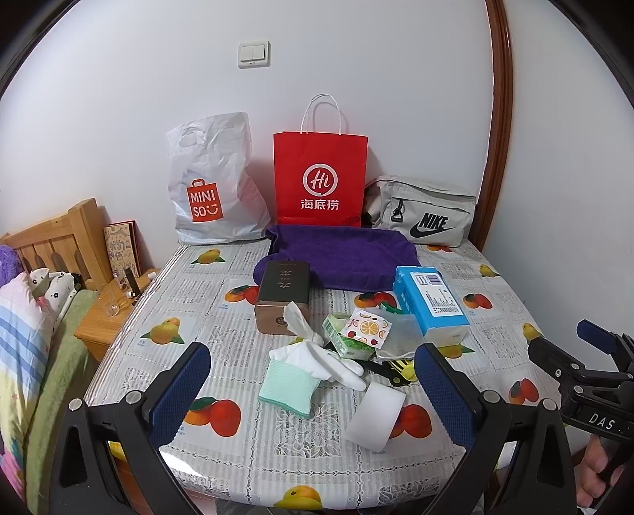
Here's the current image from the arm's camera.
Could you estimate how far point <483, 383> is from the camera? Point <483, 383> sits about 29.0cm away.
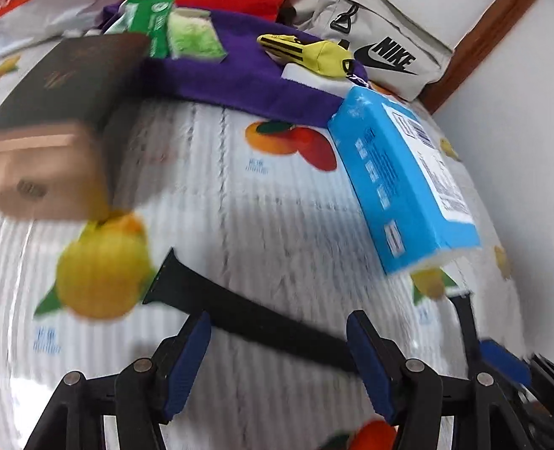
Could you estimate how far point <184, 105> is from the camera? Point <184, 105> sits about 18.7cm away.
